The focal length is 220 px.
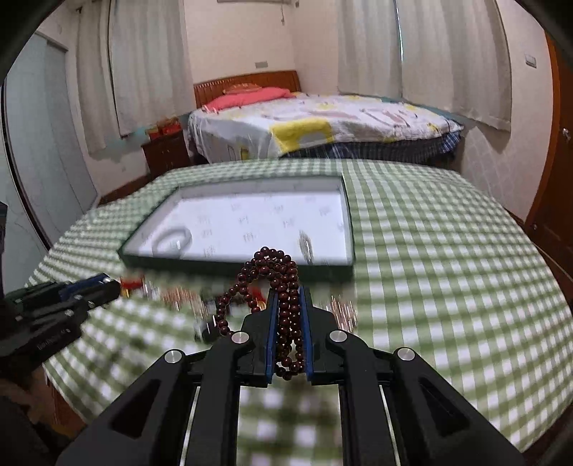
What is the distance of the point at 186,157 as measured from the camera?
2.002m

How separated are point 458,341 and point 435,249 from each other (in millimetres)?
133

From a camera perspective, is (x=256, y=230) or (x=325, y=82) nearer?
(x=256, y=230)

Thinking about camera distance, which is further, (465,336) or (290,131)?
(290,131)

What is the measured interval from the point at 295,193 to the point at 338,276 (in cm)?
21.1

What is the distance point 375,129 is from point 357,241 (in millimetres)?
705

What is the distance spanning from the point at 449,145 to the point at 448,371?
146.2cm

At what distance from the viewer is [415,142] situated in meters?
0.899

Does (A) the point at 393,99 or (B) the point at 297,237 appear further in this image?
(A) the point at 393,99

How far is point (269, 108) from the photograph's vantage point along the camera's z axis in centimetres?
114.8

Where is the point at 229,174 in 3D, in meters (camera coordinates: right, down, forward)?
(-0.159, -0.176, 0.553)

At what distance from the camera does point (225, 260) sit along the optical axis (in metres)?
0.220

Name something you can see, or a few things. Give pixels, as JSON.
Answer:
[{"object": "tray", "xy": [236, 267]}, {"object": "dark bead strand", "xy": [283, 283]}]

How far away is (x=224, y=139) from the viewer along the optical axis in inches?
38.52

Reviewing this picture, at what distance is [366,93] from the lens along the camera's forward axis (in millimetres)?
1593

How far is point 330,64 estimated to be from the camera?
1.842m

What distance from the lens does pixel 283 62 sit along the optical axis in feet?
7.315

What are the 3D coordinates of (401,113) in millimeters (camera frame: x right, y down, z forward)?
(653, -740, 1004)
